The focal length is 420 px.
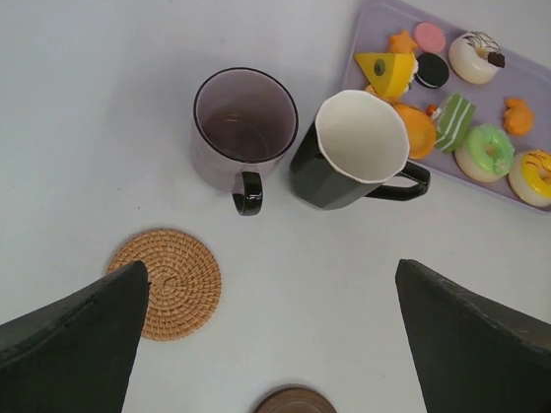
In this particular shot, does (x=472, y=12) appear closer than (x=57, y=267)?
No

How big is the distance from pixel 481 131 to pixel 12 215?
487 millimetres

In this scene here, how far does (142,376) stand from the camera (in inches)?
13.77

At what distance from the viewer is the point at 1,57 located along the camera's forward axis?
1.323ft

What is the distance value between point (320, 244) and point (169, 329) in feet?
0.546

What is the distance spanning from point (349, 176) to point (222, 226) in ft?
0.459

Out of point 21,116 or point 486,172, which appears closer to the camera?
point 21,116

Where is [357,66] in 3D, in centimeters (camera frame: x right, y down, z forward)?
(9.7, -16.5, 50.5)

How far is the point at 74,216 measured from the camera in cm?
37.6

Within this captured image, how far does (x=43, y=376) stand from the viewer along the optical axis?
0.269ft

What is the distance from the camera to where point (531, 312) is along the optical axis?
46.5 cm

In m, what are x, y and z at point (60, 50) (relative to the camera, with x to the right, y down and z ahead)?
(-0.212, -0.153, 0.420)

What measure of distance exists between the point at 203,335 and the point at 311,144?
0.627ft

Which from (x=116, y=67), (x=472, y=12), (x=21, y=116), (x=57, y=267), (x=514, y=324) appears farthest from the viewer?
(x=472, y=12)

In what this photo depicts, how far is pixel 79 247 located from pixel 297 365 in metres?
0.221

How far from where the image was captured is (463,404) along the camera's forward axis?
3.81 inches

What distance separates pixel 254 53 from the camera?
1.567 ft

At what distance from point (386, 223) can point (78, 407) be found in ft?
1.296

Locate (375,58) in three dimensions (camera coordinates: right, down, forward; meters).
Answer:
(0.111, -0.165, 0.477)

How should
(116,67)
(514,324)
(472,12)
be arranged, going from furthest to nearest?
(472,12), (116,67), (514,324)

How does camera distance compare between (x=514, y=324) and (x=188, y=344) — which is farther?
(x=188, y=344)

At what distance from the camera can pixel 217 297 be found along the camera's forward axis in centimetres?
38.1

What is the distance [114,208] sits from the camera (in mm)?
387
